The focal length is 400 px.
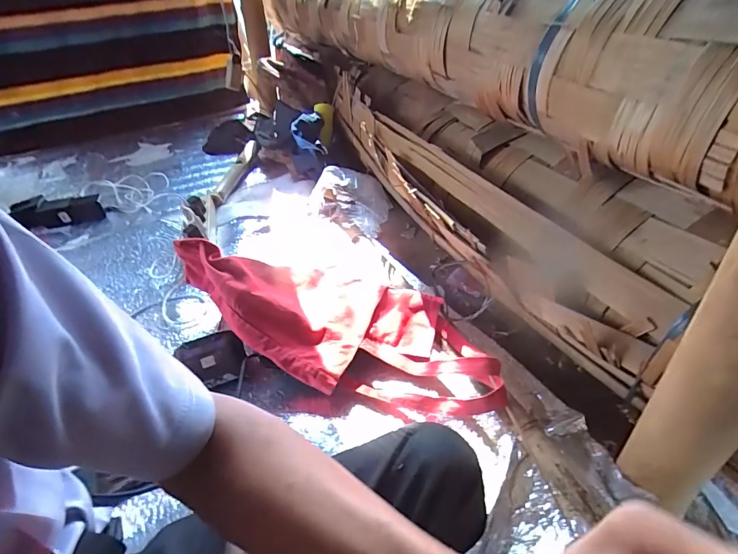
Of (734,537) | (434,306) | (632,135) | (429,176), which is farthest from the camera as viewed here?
(734,537)

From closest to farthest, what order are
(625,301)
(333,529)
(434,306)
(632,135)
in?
(333,529)
(632,135)
(625,301)
(434,306)

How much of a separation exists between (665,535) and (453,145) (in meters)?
0.83

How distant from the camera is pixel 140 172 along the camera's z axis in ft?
4.25

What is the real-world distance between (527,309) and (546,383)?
0.14 metres

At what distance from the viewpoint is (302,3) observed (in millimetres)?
1202

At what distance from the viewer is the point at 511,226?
709 millimetres

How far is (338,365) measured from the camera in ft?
2.06

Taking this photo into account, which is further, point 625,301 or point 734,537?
point 734,537

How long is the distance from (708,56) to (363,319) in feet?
1.76

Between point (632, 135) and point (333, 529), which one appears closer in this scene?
point (333, 529)

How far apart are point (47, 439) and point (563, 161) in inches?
29.18

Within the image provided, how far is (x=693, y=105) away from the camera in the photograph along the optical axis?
39.3 cm

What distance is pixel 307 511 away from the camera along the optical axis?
0.22 m

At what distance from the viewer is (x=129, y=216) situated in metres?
1.11

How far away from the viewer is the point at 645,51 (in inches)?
17.09

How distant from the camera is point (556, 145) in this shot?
2.212ft

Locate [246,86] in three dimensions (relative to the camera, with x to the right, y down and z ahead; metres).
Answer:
(-0.492, -0.767, 1.617)

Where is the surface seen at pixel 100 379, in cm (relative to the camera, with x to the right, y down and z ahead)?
(-14.5, 5.5, 21.7)

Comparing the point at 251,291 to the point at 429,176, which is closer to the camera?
the point at 251,291

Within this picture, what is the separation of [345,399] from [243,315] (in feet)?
0.68

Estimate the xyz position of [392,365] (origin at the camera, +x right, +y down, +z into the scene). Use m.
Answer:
(0.038, 0.142, 0.647)

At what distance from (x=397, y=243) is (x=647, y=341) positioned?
0.59m
